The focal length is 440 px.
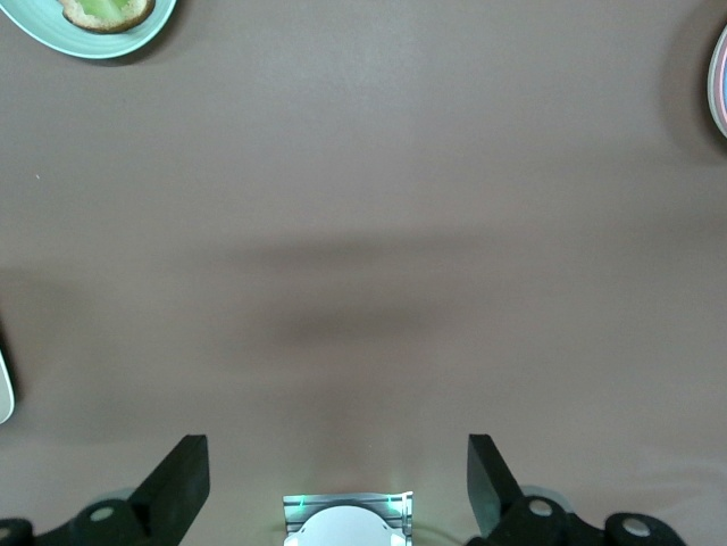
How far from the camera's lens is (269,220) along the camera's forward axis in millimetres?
522

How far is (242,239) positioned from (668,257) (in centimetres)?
53.1

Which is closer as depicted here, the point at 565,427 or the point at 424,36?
the point at 424,36

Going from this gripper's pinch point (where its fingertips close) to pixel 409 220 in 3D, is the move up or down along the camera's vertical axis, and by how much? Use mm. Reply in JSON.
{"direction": "up", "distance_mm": 131}

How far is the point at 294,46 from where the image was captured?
1.537ft

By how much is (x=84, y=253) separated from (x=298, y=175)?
0.914ft

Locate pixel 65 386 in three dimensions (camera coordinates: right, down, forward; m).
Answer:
(-0.405, 0.145, 0.585)

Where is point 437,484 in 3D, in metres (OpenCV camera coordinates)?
(0.105, 0.305, 0.649)

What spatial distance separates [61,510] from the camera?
649mm

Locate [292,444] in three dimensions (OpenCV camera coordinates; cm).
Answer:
(-10.6, 23.5, 62.2)

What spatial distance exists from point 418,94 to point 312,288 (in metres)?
0.257

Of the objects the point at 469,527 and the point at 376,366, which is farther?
the point at 469,527

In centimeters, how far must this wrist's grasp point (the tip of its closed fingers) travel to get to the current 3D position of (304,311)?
40.1

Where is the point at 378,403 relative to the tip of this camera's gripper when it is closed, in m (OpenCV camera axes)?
(0.026, 0.109, 0.439)

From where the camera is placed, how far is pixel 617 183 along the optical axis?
1.712ft

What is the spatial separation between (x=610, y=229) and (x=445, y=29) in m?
0.306

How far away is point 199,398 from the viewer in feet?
1.954

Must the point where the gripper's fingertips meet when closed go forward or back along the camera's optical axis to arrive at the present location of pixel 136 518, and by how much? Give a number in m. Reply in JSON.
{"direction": "back", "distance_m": 0.058}

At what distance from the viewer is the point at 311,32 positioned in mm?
465

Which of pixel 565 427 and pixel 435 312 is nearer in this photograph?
pixel 435 312

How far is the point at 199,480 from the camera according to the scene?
0.472 feet

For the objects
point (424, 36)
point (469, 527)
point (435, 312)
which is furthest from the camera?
point (469, 527)

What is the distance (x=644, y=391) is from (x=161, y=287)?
2.174ft

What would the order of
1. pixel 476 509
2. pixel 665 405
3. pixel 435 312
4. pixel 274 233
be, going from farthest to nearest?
pixel 665 405 → pixel 435 312 → pixel 274 233 → pixel 476 509

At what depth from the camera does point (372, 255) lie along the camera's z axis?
1.765 ft

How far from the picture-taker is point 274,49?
1.540 ft

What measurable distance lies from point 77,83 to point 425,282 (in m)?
0.450
